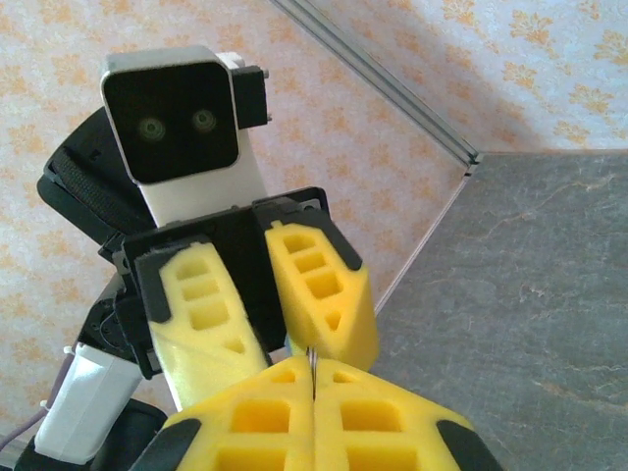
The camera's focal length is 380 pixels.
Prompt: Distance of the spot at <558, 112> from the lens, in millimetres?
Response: That's 535 mm.

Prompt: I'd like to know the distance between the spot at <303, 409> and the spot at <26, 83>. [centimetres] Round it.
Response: 81 cm

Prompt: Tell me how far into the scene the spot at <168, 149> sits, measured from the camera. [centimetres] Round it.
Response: It's roughly 15 cm from the lens.

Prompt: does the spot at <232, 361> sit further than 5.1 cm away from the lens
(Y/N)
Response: Y

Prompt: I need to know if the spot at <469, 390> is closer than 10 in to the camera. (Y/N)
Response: N

